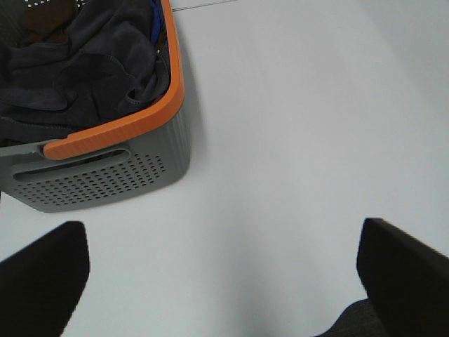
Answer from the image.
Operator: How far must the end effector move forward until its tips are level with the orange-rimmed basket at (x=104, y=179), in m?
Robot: It's 0.277 m.
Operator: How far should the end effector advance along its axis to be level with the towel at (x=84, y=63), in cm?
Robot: It's 39.5 cm.
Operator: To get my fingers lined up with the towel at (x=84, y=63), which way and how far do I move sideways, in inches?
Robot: Roughly 7.3 in to the left for the towel at (x=84, y=63).
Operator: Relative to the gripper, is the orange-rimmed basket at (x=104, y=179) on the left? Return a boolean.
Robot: true
